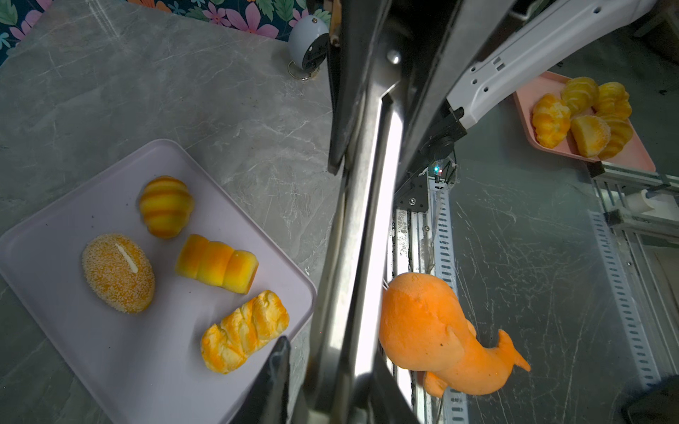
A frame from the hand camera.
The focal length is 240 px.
Input: Which has more distance from the camera: the lilac tray or the speckled bun?
Output: the lilac tray
Input: How long is the speckled bun from one end to the other, in cm? A rough figure will do. Spell it out.
Output: eleven centimetres
Input: Kindly provide the distance between the twisted roll @ (x=244, y=330) and the striped croissant @ (x=166, y=206). Report lengths in cm. A rough figure will do. Spell it out.
Output: twenty centimetres
Input: I'd like the distance from the camera to the twisted roll. Report lengths in cm. A rough figure will do. Spell it out.
Output: thirty centimetres
